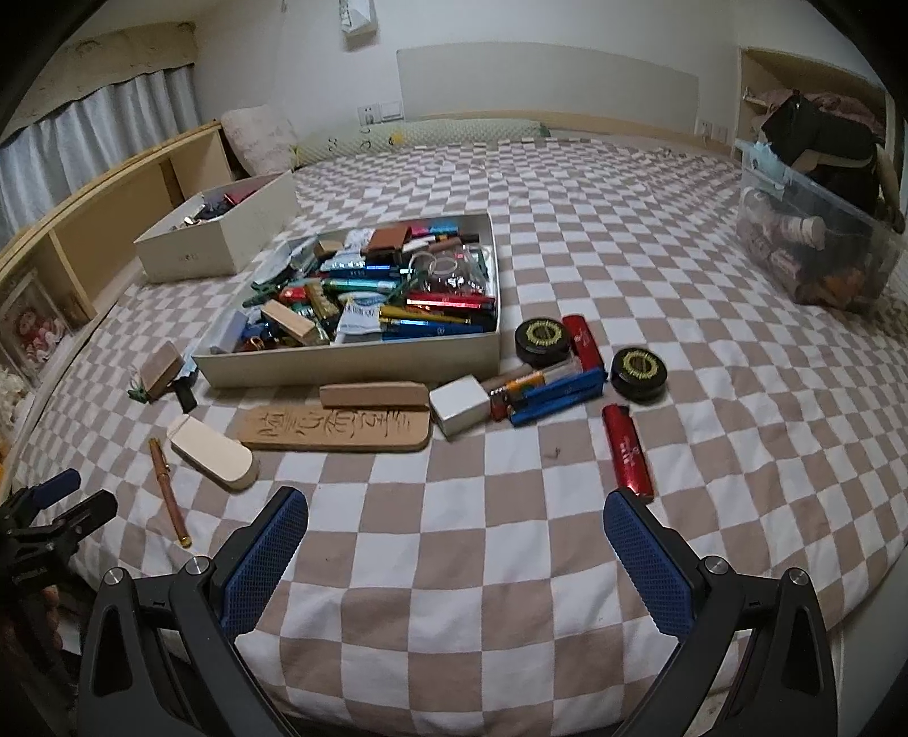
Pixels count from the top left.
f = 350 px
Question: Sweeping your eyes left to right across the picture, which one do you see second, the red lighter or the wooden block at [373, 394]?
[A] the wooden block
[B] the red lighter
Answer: B

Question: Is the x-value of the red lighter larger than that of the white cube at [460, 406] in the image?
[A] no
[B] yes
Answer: B

